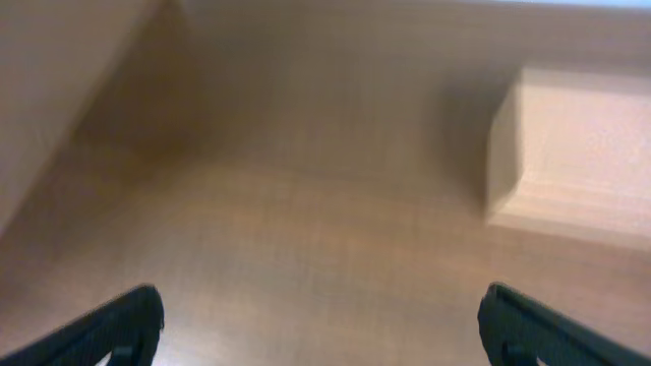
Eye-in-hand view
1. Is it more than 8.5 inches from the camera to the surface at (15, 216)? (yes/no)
yes
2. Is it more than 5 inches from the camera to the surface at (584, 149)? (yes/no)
yes
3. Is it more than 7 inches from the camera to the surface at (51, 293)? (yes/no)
yes
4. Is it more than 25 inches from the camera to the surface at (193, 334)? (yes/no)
no
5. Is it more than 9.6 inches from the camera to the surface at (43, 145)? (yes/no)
yes
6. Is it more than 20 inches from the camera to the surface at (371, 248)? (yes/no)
no
